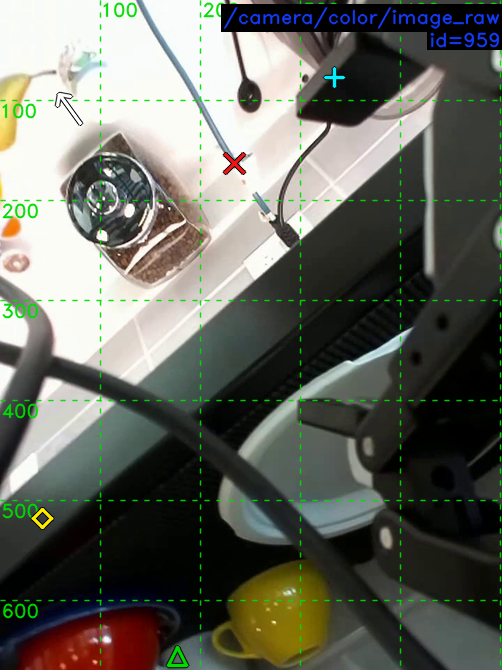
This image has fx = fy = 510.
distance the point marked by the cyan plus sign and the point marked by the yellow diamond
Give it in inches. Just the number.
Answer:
10.7
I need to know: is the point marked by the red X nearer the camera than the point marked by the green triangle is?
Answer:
No
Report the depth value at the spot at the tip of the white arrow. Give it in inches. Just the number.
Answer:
29.5
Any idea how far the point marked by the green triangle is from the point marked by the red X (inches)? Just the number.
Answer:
22.9
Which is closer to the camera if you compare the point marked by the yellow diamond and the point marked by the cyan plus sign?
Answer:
point marked by the cyan plus sign
